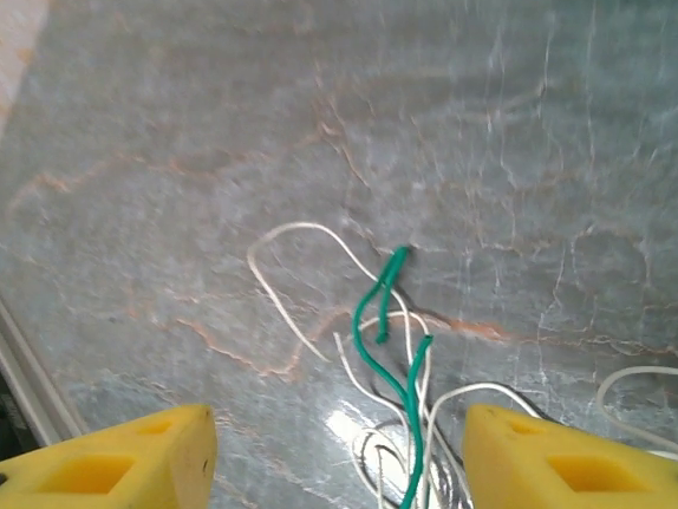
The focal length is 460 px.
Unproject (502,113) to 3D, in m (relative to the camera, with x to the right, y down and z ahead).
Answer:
(0.065, -0.056, 0.182)

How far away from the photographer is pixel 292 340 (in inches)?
8.79

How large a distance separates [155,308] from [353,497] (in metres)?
0.17

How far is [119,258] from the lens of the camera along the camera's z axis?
1.057ft

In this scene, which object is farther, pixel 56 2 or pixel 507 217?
pixel 56 2

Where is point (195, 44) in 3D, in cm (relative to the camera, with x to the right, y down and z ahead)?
(-9.9, -14.4, 31.4)

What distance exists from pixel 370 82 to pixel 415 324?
0.387 feet

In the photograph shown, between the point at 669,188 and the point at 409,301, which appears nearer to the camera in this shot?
the point at 669,188

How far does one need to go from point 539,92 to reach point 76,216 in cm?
35.1

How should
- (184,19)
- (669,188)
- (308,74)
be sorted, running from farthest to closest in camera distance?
(184,19)
(308,74)
(669,188)

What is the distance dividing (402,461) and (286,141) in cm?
16.6

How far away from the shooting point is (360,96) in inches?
8.84

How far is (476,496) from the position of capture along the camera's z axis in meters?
0.09

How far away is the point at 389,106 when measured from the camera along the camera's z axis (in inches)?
8.41

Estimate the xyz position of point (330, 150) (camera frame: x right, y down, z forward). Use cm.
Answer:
(-0.4, -5.2, 23.0)

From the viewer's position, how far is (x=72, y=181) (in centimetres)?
38.5

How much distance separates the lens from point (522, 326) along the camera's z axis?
0.17m

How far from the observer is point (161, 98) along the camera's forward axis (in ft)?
1.07

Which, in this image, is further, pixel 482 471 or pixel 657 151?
pixel 657 151

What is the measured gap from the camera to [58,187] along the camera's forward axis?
39.9 centimetres

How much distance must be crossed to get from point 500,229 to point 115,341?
0.26 meters

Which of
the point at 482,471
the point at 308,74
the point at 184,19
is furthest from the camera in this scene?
the point at 184,19

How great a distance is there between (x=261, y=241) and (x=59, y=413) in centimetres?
22.5
